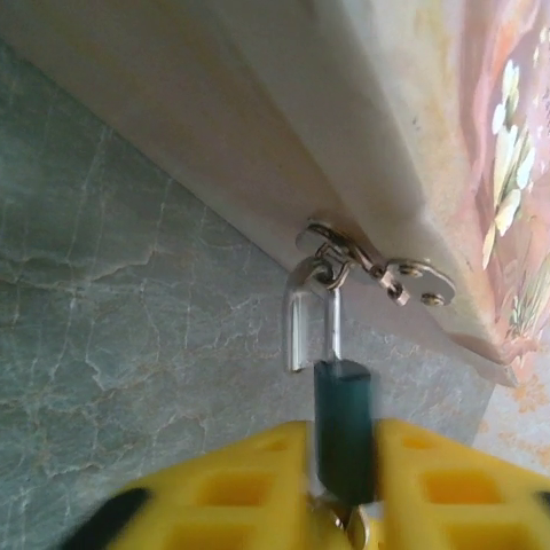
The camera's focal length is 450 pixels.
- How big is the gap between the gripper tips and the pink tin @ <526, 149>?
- ~7.2 cm
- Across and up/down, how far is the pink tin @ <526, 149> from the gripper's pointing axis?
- 3.8 cm right and 5.5 cm up
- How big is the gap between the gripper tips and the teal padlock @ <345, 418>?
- ~1.4 cm
